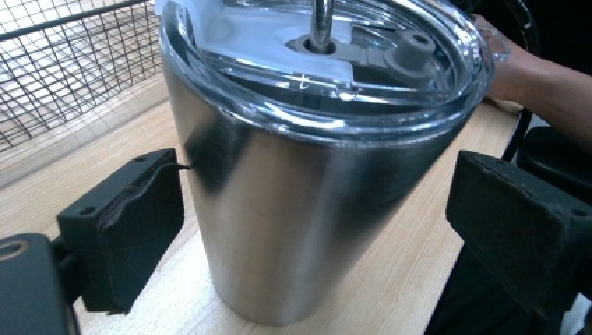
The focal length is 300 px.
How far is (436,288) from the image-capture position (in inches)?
8.64

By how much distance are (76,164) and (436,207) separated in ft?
1.007

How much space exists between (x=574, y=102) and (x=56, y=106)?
50.7 cm

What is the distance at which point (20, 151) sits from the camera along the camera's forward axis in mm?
247

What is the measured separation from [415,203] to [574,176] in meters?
0.196

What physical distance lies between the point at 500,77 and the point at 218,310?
35.5cm

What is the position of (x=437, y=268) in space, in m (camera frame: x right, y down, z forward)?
(0.108, 0.077, 0.230)

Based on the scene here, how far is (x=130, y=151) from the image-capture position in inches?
10.28

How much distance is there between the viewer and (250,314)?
175 millimetres

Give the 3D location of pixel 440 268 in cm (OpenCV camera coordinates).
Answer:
(11.0, 7.7, 23.0)

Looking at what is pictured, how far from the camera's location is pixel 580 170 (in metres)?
0.323

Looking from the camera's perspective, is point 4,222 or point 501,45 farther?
point 501,45

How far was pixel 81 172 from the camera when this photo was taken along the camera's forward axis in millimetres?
242

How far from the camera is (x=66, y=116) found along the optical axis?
0.275 metres

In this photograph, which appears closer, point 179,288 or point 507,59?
point 179,288

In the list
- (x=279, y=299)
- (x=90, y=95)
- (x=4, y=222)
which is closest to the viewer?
(x=279, y=299)

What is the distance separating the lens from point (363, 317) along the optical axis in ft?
0.662
